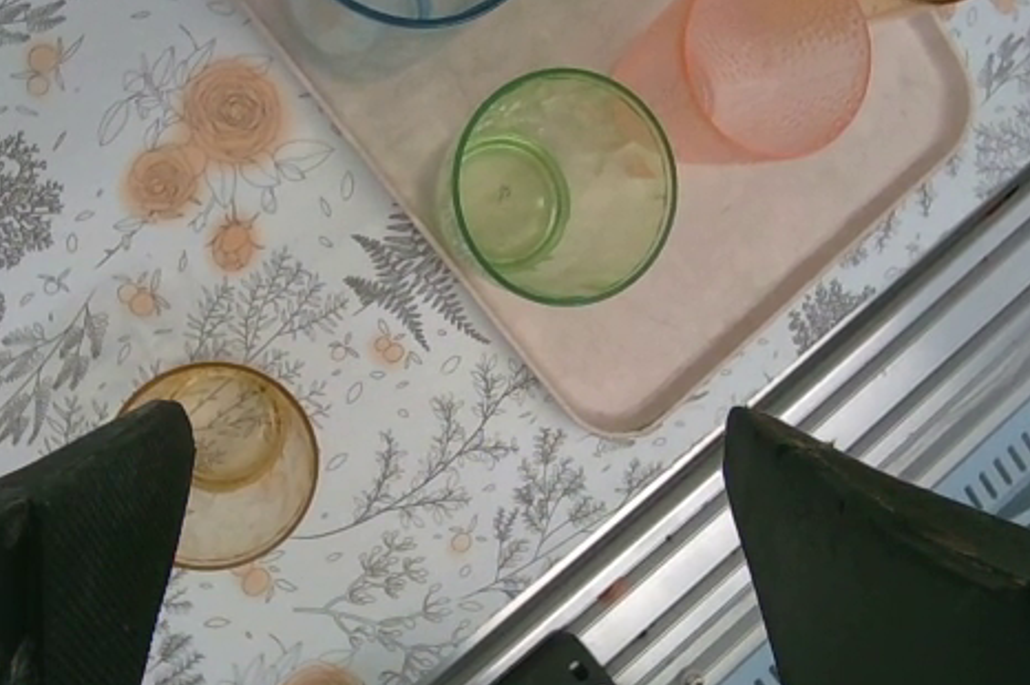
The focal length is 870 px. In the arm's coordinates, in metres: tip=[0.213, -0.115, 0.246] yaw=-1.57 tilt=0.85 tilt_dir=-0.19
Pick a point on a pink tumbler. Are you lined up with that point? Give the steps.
Pink tumbler: at (776, 47)
Spot straight below the gripper: (348, 337)
Offset right in the picture ≈ 0.146 m
Offset up in the picture ≈ 0.109 m
Picture right, in the arm's axes = (cos(yaw), sin(yaw)) = (cos(-1.57), sin(-1.57)) = (0.001, -1.000)
Picture up, in the arm's axes = (-sin(yaw), cos(yaw)) = (1.000, 0.001)
Move = offset right × picture right + offset up × picture up = 0.146 × (0.001, -1.000) + 0.109 × (1.000, 0.001) = (0.109, -0.146) m
Target = tip + move = (0.213, -0.115) + (0.109, -0.146) = (0.322, -0.261) m
Length of the move = √(0.109² + (-0.146)²) = 0.182 m
Lined up (within 0.02 m)? 0.182 ≥ 0.02, so no
